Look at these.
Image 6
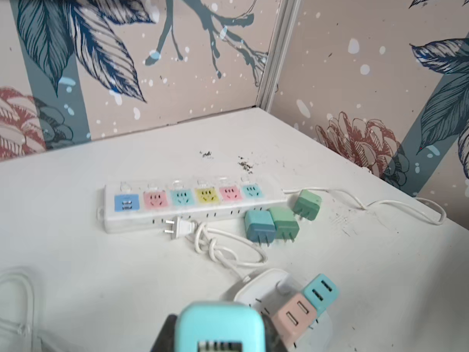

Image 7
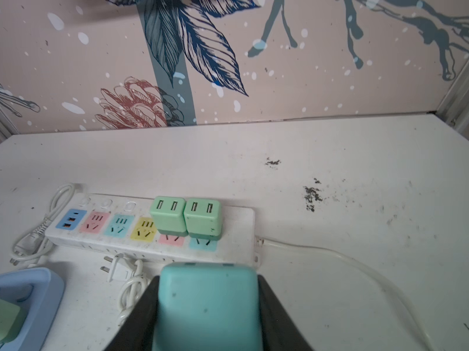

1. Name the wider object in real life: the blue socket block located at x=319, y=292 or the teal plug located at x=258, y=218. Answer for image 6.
The teal plug.
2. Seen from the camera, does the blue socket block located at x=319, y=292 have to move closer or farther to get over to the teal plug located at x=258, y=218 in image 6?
Farther.
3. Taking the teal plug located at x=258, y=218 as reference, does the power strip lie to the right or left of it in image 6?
Left.
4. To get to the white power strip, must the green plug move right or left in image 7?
Left.
